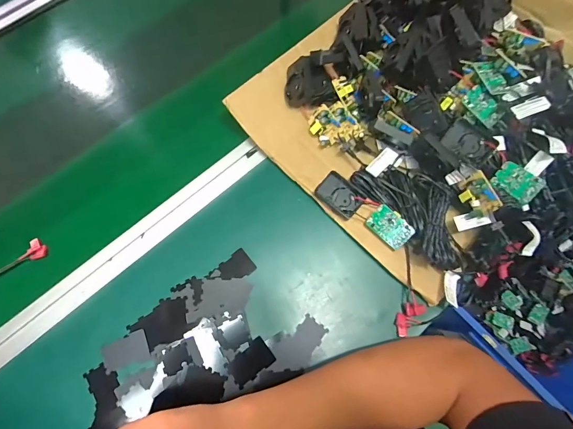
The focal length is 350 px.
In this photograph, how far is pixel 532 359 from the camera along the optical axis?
3.018 feet

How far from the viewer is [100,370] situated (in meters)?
0.396

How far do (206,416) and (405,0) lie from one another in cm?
58.6

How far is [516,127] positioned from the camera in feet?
1.477

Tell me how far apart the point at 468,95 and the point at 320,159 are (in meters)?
0.207

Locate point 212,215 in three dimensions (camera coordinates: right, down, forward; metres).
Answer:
(-0.098, 0.002, 0.456)

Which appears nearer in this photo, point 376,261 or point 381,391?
point 381,391

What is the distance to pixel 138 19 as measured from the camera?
2.281ft

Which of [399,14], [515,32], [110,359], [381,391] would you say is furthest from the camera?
[399,14]

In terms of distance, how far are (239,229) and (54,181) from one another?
0.278 m

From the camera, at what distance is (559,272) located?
955 mm

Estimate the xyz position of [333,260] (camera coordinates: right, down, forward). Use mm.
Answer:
(59, 59, 448)

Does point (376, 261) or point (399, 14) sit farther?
point (399, 14)

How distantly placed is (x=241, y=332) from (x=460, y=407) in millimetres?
234

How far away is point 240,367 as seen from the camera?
1.317ft

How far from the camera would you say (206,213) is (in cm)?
45.8

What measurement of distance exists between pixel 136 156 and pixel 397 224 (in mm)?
393

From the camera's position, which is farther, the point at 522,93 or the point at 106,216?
the point at 106,216

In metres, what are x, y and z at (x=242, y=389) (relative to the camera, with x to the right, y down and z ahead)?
(-0.051, 0.199, 0.393)

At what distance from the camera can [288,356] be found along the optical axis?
16.17 inches

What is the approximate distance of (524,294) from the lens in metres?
0.968

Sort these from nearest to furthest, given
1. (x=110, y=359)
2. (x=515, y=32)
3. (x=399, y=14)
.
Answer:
(x=110, y=359), (x=515, y=32), (x=399, y=14)

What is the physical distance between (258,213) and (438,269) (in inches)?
9.37
